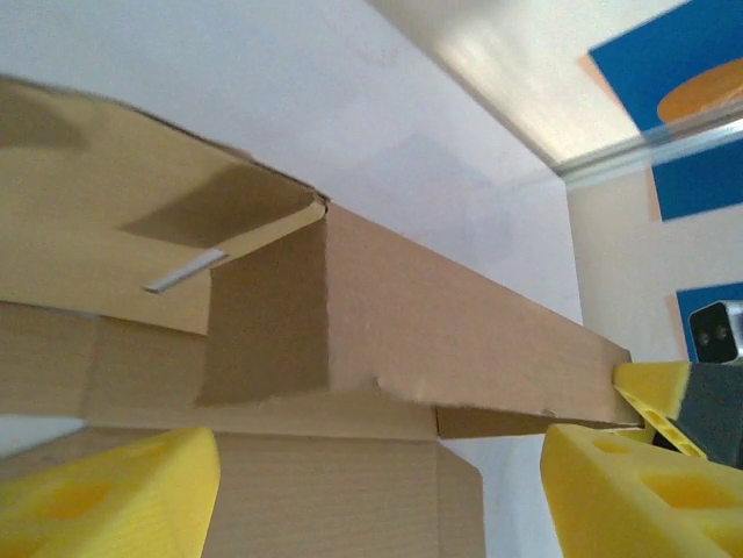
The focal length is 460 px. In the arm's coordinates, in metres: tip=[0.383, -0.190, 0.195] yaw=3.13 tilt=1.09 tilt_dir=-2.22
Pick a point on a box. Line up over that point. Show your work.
Box: at (225, 301)
Spot straight below the gripper: (92, 448)
Gap right in the picture ≈ -0.006 m, after correcting for the viewing angle (in raw pixels, the point is right of the landing spot)
Gap up in the picture ≈ 0.042 m
Picture right, in the arm's axes = (cos(yaw), sin(yaw)) = (cos(3.13), sin(3.13)) = (-1.000, 0.012)
Picture up, in the arm's axes = (-sin(yaw), cos(yaw)) = (-0.012, -1.000)
Move = gap right × picture right + gap up × picture up = -0.006 × (-1.000, 0.012) + 0.042 × (-0.012, -1.000) = (0.005, -0.042) m
Target = tip + move = (0.383, -0.190) + (0.005, -0.042) = (0.388, -0.232) m
Distance to move = √(0.005² + (-0.042)²) = 0.042 m
Lined up before the move (within 0.02 m)? 0.042 ≥ 0.02, so no
